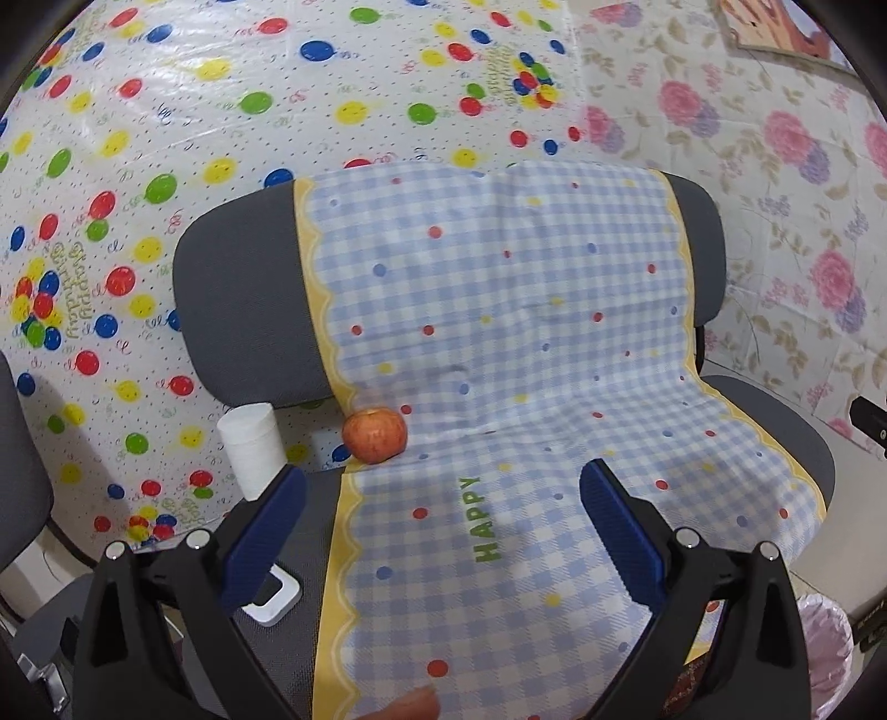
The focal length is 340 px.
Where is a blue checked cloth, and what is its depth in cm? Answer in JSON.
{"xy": [515, 308], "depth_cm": 42.6}
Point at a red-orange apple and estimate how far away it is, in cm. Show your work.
Pixel: (374, 433)
Edge pixels: (347, 447), (403, 420)
Size in pixels = √((403 − 347)² + (447 − 420)²) = 62 px
True size ≈ 7.7 cm
Distance = focal length × true size ÷ size in pixels = 340 × 7.7 ÷ 62 = 42.2 cm
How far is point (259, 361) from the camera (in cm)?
37.0
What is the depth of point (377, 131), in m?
0.434
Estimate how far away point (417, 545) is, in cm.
29.6
